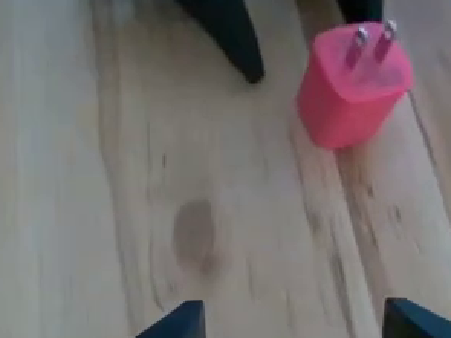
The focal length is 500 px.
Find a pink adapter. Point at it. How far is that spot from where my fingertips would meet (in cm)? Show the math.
Where the fingertips would meet: at (306, 317), depth ~ 10.9 cm
Pink adapter: at (358, 80), depth ~ 18.8 cm
Forward = object depth - fingertip depth = 18.8 - 10.9 = 7.9 cm
Right of the fingertips ~ 2.8 cm
Down from the fingertips ~ -7.6 cm
Total distance = sqrt(forward**2 + right**2 + down**2) = sqrt(7.9**2 + 2.8**2 + (-7.6)**2) = 11.3 cm
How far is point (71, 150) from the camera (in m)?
0.203
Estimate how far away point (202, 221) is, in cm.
20.0
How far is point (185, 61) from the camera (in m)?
0.225
